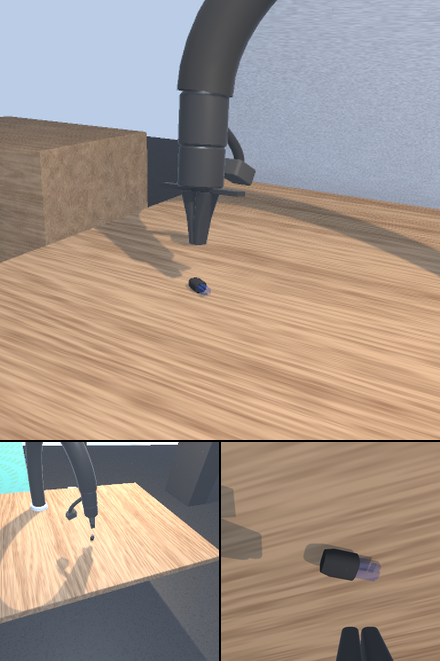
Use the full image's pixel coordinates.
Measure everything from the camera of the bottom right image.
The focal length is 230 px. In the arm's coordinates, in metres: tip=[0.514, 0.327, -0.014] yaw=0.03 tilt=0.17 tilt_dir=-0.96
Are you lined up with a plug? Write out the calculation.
Plug: pixel (348, 565)
Where the gripper would land: (344, 573)
Error right in the picture: about 0.003 m
Error up in the picture: about 0.006 m
Picture right, in the arm's axes = (cos(yaw), sin(yaw)) = (cos(0.03), sin(0.03)) = (1.000, 0.030)
Picture up, in the arm's axes = (-sin(yaw), cos(yaw)) = (-0.030, 1.000)
Move = error right * picture right + error up * picture up = 0.003 * (1.000, 0.030) + 0.006 * (-0.030, 1.000) = (0.003, 0.006) m
Target = tip + move = (0.514, 0.327) + (0.003, 0.006) = (0.517, 0.333) m
Length of the move = sqrt(0.003^2 + 0.006^2) = 0.007 m
Lined up (within 0.02 m)? 0.007 < 0.02, so yes
